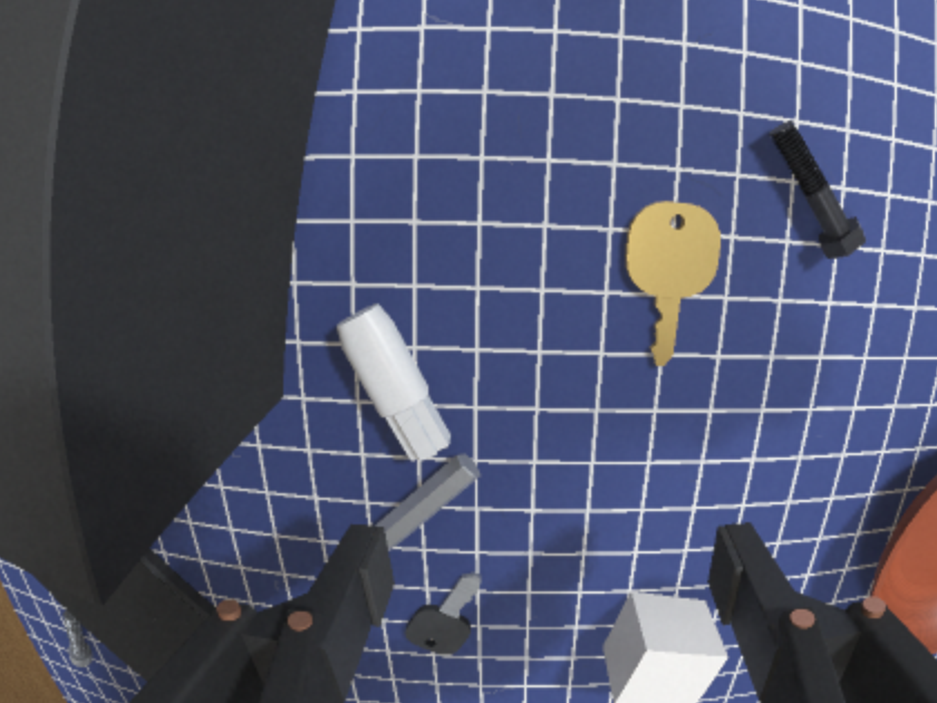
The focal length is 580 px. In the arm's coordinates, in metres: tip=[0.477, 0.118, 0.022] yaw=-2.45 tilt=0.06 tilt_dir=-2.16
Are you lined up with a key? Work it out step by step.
Key: pixel (445, 619)
Where the gripper would land: (542, 466)
Error right in the picture ≈ -0.033 m
Error up in the picture ≈ -0.059 m
Picture right, in the arm's axes = (cos(yaw), sin(yaw)) = (cos(-2.45), sin(-2.45)) = (-0.770, -0.638)
Picture up, in the arm's axes = (-sin(yaw), cos(yaw)) = (0.638, -0.770)
Move = error right × picture right + error up × picture up = -0.033 × (-0.770, -0.638) + (-0.059) × (0.638, -0.770) = (-0.012, 0.066) m
New position = tip + move = (0.477, 0.118) + (-0.012, 0.066) = (0.465, 0.184) m
Length of the move = √((-0.012)² + 0.066²) = 0.067 m
Lined up (within 0.02 m)? 0.067 ≥ 0.02, so no
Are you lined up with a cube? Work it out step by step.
Cube: pixel (663, 652)
Where the gripper would land: (542, 466)
Error right in the picture ≈ 0.035 m
Error up in the picture ≈ -0.052 m
Picture right, in the arm's axes = (cos(yaw), sin(yaw)) = (cos(-2.45), sin(-2.45)) = (-0.770, -0.638)
Picture up, in the arm's axes = (-sin(yaw), cos(yaw)) = (0.638, -0.770)
Move = error right × picture right + error up × picture up = 0.035 × (-0.770, -0.638) + (-0.052) × (0.638, -0.770) = (-0.060, 0.018) m
New position = tip + move = (0.477, 0.118) + (-0.060, 0.018) = (0.417, 0.136) m
Length of the move = √((-0.060)² + 0.018²) = 0.063 m
Lined up (within 0.02 m)? 0.063 ≥ 0.02, so no
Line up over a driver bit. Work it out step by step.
Driver bit: pixel (429, 498)
Where the gripper would land: (542, 466)
Error right in the picture ≈ -0.033 m
Error up in the picture ≈ -0.005 m
Picture right, in the arm's axes = (cos(yaw), sin(yaw)) = (cos(-2.45), sin(-2.45)) = (-0.770, -0.638)
Picture up, in the arm's axes = (-sin(yaw), cos(yaw)) = (0.638, -0.770)
Move = error right × picture right + error up × picture up = -0.033 × (-0.770, -0.638) + (-0.005) × (0.638, -0.770) = (0.022, 0.025) m
New position = tip + move = (0.477, 0.118) + (0.022, 0.025) = (0.499, 0.143) m
Length of the move = √(0.022² + 0.025²) = 0.033 m
Lined up before moving (within 0.02 m)? 0.033 ≥ 0.02, so no
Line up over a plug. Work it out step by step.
Plug: pixel (393, 380)
Where the gripper would land: (542, 466)
Error right in the picture ≈ -0.038 m
Error up in the picture ≈ 0.033 m
Picture right, in the arm's axes = (cos(yaw), sin(yaw)) = (cos(-2.45), sin(-2.45)) = (-0.770, -0.638)
Picture up, in the arm's axes = (-sin(yaw), cos(yaw)) = (0.638, -0.770)
Move = error right × picture right + error up × picture up = -0.038 × (-0.770, -0.638) + 0.033 × (0.638, -0.770) = (0.050, -0.001) m
New position = tip + move = (0.477, 0.118) + (0.050, -0.001) = (0.527, 0.117) m
Length of the move = √(0.050² + (-0.001)²) = 0.050 m
Lined up before moving (within 0.02 m)? 0.050 ≥ 0.02, so no
